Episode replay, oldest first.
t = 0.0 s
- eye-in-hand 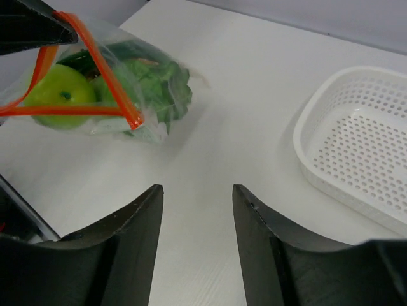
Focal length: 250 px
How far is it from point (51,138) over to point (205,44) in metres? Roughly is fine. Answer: 0.44 m.
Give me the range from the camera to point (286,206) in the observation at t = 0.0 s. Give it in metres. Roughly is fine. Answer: 0.41 m.
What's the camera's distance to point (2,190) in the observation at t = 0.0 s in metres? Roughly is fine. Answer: 0.51 m.
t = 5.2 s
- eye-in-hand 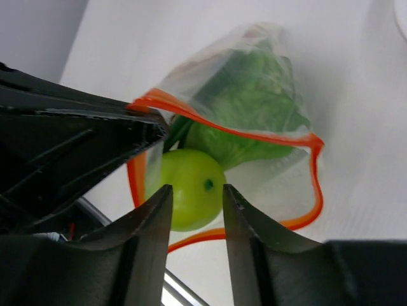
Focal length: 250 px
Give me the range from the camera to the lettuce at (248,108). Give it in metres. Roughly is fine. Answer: 0.19 m.
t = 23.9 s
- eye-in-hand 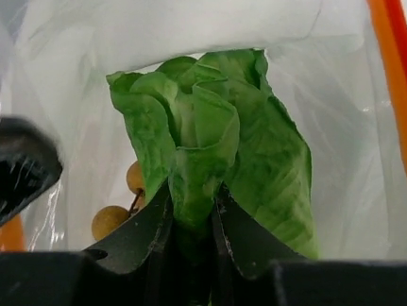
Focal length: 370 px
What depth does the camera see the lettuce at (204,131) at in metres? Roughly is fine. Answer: 0.12 m.
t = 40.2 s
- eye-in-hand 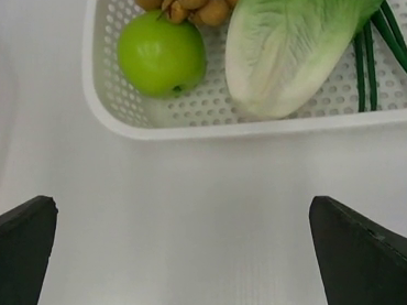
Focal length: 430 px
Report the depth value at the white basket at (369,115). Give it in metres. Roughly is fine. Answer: 0.29 m.
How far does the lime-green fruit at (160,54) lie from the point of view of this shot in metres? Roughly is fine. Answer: 0.37 m.
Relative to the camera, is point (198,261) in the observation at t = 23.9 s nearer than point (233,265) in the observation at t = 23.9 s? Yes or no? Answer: No.
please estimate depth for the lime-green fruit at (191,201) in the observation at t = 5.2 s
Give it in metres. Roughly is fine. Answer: 0.19 m.
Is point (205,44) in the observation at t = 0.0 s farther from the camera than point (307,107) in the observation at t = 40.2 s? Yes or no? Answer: Yes.
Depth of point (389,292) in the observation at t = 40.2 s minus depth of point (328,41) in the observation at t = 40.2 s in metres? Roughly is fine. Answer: -0.22 m.
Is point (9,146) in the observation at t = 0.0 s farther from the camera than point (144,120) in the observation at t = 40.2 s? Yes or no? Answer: Yes.
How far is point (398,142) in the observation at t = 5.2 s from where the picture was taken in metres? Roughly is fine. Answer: 0.24 m.
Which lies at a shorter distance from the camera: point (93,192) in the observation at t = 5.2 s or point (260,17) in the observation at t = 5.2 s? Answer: Point (260,17) in the observation at t = 5.2 s.
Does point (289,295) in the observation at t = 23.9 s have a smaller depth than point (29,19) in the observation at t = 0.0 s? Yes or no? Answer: Yes.
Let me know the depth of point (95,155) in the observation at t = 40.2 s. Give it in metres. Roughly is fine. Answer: 0.45 m.
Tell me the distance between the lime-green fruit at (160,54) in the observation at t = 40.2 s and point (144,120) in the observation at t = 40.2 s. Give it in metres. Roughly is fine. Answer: 0.07 m.
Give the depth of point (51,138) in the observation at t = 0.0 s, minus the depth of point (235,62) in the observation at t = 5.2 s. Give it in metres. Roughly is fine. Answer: 0.38 m.
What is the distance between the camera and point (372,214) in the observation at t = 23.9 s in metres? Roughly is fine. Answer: 0.26 m.
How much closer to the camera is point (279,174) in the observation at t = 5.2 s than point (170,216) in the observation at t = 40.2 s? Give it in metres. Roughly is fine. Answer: 0.11 m.
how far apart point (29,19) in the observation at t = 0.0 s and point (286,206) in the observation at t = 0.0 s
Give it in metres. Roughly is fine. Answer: 0.39 m.
